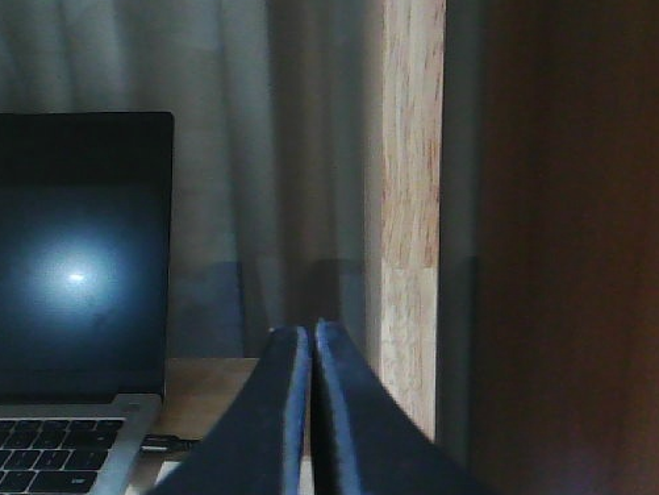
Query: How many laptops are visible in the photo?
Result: One laptop.
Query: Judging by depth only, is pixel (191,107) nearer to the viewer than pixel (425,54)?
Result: No
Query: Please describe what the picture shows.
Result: The picture shows an open laptop with a cable at its side on a wooden surface, in front of a grey curtain, with a pale wooden post and a dark brown panel to the right and two dark gripper fingers in the foreground.
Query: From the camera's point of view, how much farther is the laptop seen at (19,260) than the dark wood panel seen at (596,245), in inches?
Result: 3.0in
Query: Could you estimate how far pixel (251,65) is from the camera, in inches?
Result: 23.4in
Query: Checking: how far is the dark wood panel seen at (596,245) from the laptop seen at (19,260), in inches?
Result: 16.8in
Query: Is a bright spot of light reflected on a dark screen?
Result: Yes, a bright spot of light is reflected on the dark screen.
